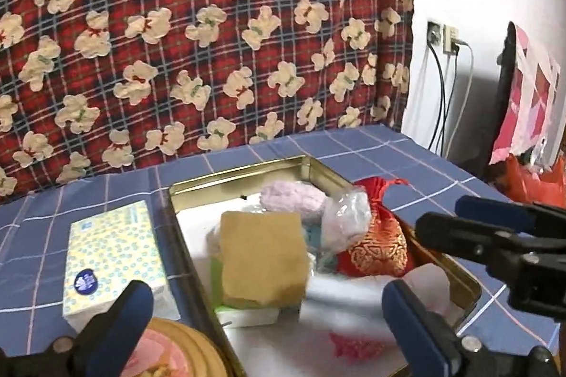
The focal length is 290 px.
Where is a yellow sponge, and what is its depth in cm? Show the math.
Location: (263, 259)
Endpoints: (261, 213), (261, 307)
Size in the image = 307 - 213 = 94 px
Physical size ≈ 6.5 cm
Distance = focal length * physical size / size in the image = 290 * 6.5 / 94 = 20.1 cm
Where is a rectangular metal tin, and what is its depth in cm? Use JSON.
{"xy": [460, 276], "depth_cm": 20.5}
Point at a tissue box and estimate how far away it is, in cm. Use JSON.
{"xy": [117, 256], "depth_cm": 22.1}
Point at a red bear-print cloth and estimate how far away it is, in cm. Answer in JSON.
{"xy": [131, 18], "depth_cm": 34.7}
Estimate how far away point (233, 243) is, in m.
0.19
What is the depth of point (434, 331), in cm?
7.3
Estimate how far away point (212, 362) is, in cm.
15.7
